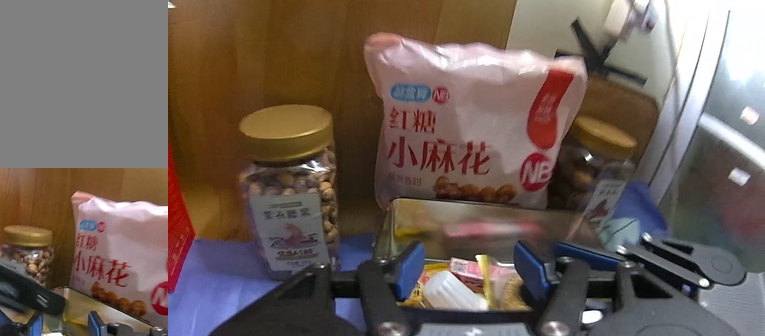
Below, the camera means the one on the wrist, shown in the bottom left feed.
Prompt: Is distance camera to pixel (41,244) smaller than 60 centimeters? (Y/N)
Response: Y

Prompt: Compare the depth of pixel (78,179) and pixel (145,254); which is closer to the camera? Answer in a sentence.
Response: Checking pixel (78,179) against pixel (145,254), the one with less depth is pixel (145,254).

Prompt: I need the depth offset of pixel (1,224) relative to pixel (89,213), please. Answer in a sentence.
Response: The distance from the camera to pixel (1,224) exceeds that to pixel (89,213) by 13.9 centimeters.

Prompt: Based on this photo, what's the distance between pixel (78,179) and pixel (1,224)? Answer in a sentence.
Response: The 3D distance between pixel (78,179) and pixel (1,224) comes to 21.3 centimeters.

